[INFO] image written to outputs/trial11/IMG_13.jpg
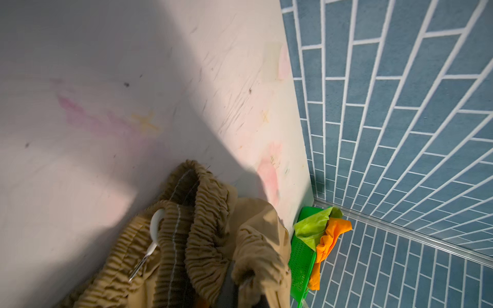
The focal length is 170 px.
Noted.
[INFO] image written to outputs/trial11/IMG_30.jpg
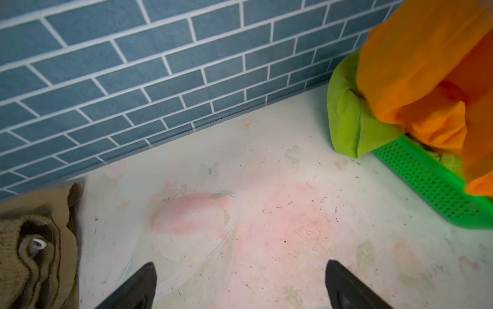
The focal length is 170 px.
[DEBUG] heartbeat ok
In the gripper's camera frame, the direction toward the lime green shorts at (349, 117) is up.
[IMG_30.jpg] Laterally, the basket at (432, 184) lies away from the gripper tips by 32.5 cm to the right.
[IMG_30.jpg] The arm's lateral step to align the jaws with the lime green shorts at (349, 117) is 20.8 cm to the right.
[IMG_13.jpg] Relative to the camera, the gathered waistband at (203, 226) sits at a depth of 13.4 cm.
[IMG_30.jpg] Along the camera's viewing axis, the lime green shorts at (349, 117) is 32.2 cm out.
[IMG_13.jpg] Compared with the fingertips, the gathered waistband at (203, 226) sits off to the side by 2.8 cm to the left.
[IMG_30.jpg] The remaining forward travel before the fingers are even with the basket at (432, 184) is 18.2 cm.
